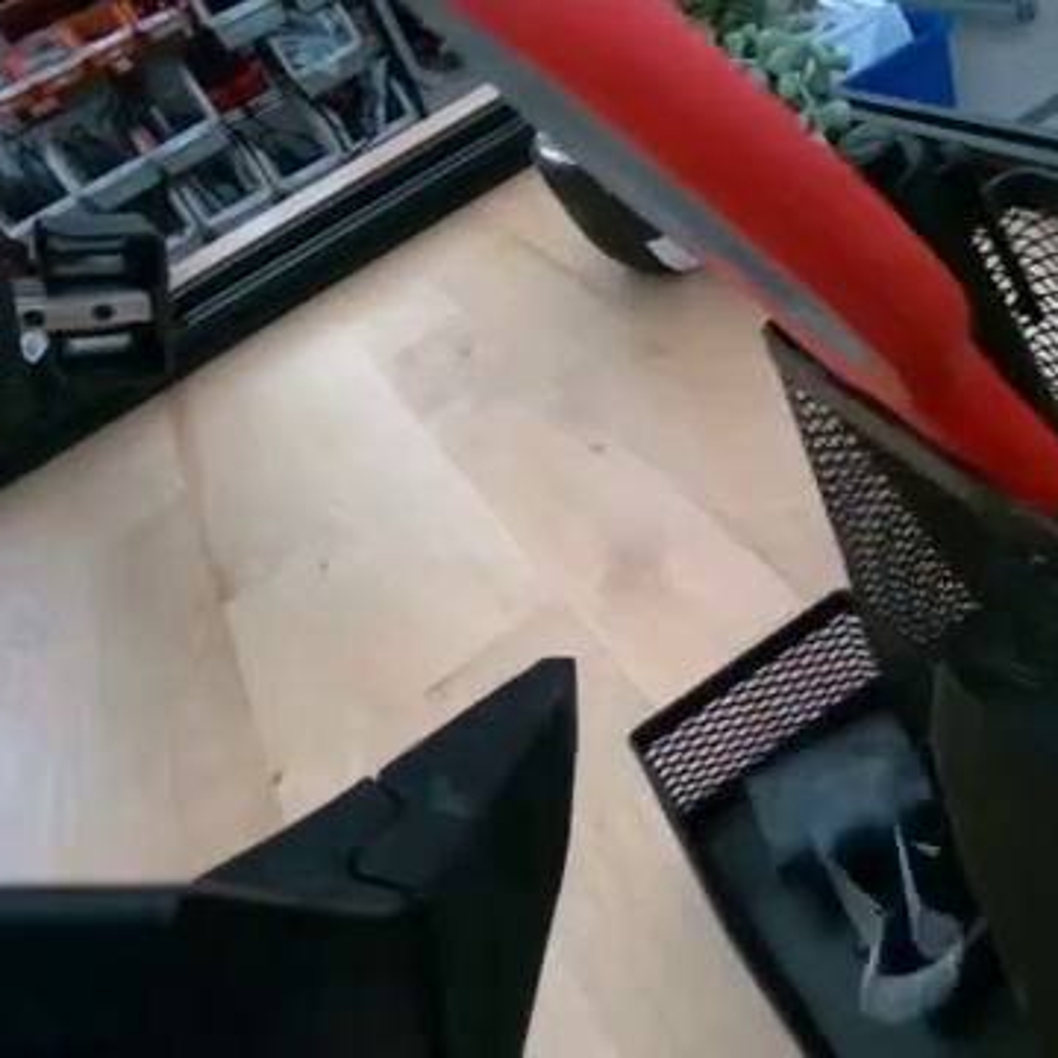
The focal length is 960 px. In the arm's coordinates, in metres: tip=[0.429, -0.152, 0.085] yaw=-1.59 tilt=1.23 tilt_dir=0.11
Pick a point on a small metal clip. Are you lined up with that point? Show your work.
Small metal clip: pixel (897, 880)
Going straight down, the gripper lands at: (887, 968)
Error right in the image ≈ 0.005 m
Error up in the image ≈ 0.016 m
Image right, in the arm's axes = (cos(yaw), sin(yaw)) = (cos(-1.59), sin(-1.59)) = (-0.019, -1.000)
Image up, in the arm's axes = (-sin(yaw), cos(yaw)) = (1.000, -0.019)
Move = error right × image right + error up × image up = 0.005 × (-0.019, -1.000) + 0.016 × (1.000, -0.019) = (0.016, -0.005) m
New position = tip + move = (0.429, -0.152) + (0.016, -0.005) = (0.445, -0.157) m
Length of the move = √(0.016² + (-0.005)²) = 0.017 m
Lined up (within 0.02 m)? 0.017 < 0.02, so yes
